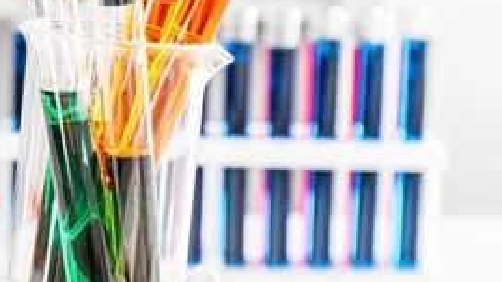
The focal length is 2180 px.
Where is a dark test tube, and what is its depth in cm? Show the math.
Location: (368, 131)
Edge pixels: (361, 266), (376, 8)
Span in the image = sqrt((376 - 361)^2 + (266 - 8)^2) = 258 px
Physical span ≈ 13.4 cm
Depth = focal length * physical span / span in the image = 2180 * 13.4 / 258 = 113.2 cm
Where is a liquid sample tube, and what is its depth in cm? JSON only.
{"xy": [127, 129], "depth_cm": 80.6}
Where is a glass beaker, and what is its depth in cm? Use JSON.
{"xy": [112, 193], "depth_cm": 80.7}
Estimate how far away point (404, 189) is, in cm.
113.8
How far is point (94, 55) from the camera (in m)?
0.809
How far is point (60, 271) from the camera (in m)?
0.821
